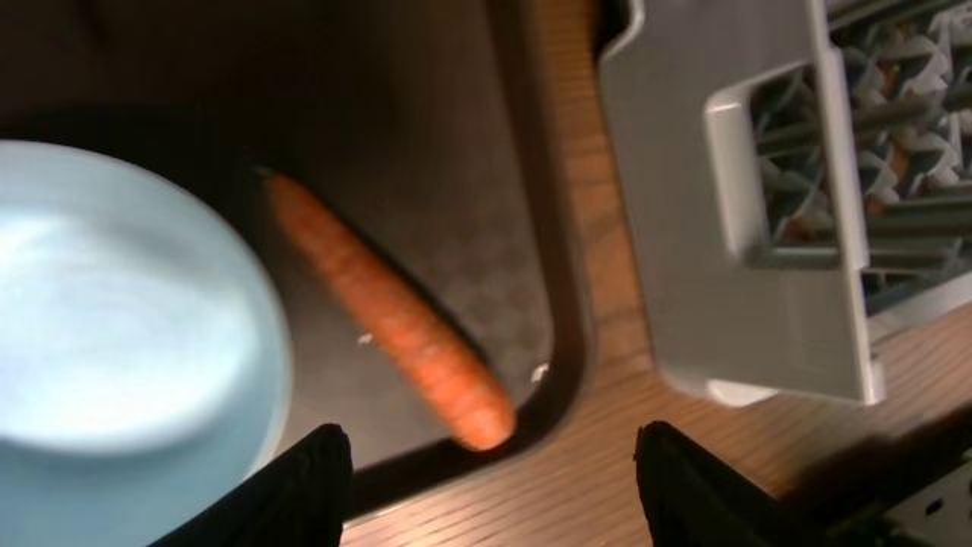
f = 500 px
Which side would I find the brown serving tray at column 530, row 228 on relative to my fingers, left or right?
Right.
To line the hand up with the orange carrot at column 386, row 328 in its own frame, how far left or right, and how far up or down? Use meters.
Left: 0.036 m, down: 0.022 m.
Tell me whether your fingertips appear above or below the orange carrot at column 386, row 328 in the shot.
Below.
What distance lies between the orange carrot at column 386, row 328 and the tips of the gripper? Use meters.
About 0.089 m.
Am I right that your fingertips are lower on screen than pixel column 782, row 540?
No.
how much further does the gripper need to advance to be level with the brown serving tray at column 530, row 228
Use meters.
About 0.132 m.
